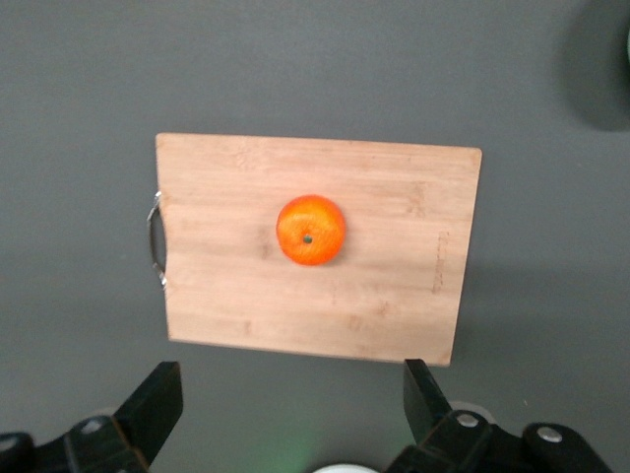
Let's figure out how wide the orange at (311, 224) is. approximately 6.5 centimeters
